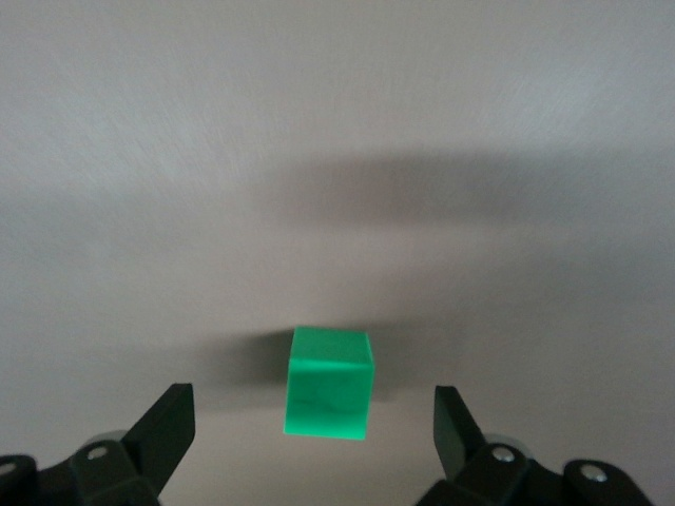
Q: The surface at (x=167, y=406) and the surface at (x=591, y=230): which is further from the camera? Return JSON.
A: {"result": "surface at (x=591, y=230)"}
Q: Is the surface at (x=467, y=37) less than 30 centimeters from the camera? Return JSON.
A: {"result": true}
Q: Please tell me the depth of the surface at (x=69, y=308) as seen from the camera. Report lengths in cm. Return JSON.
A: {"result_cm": 19.1}
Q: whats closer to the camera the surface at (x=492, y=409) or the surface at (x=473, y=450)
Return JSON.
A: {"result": "surface at (x=473, y=450)"}
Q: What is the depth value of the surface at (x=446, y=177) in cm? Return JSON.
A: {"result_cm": 18.3}
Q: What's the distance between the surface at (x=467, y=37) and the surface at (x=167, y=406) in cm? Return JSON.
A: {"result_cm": 18.5}
